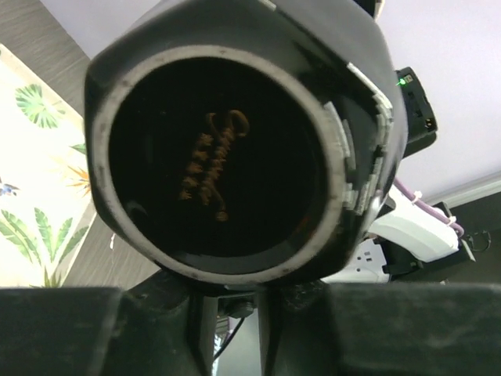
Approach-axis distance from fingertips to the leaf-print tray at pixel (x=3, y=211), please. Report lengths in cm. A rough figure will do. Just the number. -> 15
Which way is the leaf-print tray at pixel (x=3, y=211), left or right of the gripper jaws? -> left
